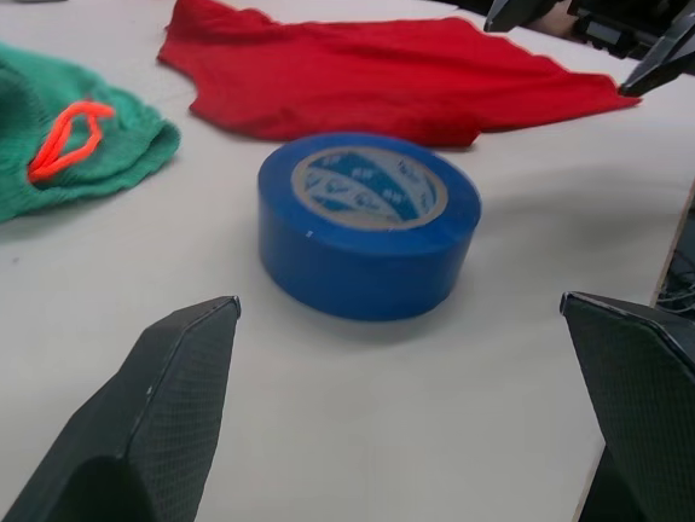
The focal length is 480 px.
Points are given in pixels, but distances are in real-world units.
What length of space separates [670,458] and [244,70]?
478mm

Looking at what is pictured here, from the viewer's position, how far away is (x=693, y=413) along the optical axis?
62mm

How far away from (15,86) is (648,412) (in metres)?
0.316

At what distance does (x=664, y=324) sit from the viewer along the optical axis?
71mm

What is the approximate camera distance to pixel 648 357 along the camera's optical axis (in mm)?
71

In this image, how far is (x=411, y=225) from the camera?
0.767 feet

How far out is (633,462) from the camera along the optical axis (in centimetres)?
7.6

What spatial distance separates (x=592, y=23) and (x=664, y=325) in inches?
9.42

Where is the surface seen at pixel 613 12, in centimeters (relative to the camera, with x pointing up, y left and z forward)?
(12.7, -13.6, 24.3)

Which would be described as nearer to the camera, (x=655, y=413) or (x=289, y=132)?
(x=655, y=413)

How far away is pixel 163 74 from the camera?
0.462 meters

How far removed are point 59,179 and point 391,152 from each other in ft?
0.635

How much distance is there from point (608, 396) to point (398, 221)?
0.663ft

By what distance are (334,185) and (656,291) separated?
0.677 feet

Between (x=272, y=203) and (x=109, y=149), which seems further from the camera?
(x=109, y=149)

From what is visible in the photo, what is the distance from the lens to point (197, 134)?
37.3cm

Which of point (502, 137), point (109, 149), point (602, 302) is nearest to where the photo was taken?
point (602, 302)

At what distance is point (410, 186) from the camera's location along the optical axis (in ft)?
0.902

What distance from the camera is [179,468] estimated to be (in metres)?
0.066

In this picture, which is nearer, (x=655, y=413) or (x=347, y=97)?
(x=655, y=413)

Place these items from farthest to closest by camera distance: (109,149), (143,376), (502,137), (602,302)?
(502,137), (109,149), (602,302), (143,376)

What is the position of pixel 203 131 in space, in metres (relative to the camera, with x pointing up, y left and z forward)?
(0.103, 0.115, 0.377)

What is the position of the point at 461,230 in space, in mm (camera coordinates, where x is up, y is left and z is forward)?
(15, -56, 237)
